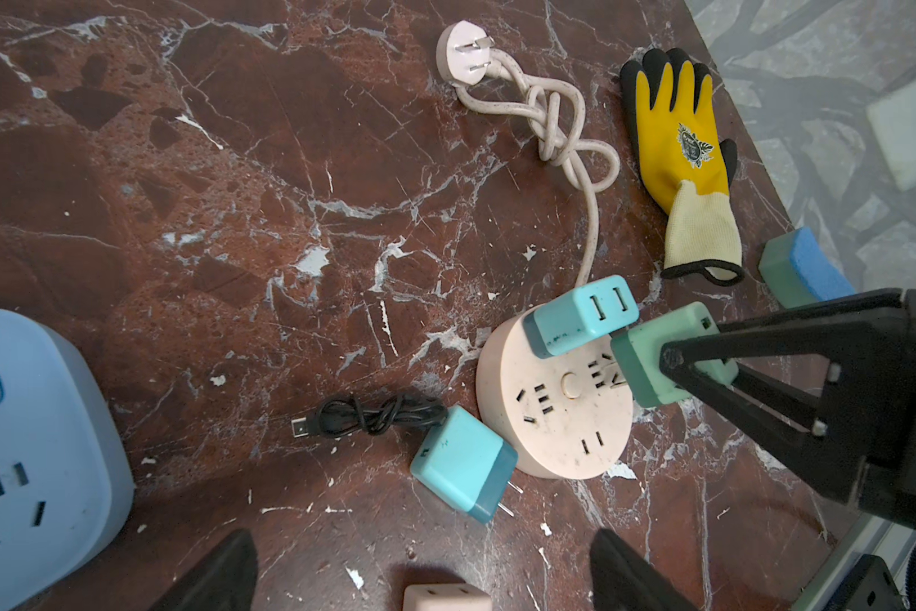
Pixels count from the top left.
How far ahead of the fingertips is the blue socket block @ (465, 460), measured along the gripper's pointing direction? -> 3 in.
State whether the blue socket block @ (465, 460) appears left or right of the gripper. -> Right.
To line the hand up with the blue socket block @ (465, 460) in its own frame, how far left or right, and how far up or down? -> 1 in right, then 2 in down.
